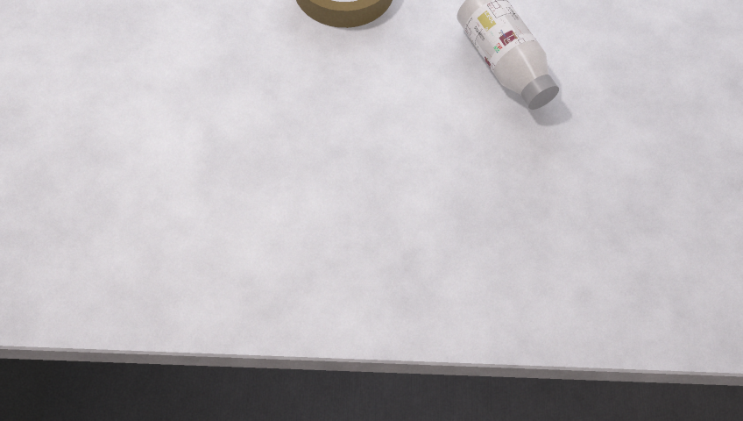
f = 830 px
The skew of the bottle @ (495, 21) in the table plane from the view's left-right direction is 63°.
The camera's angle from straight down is 26°.
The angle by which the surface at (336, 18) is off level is 90°.
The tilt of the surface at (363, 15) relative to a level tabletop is 90°.
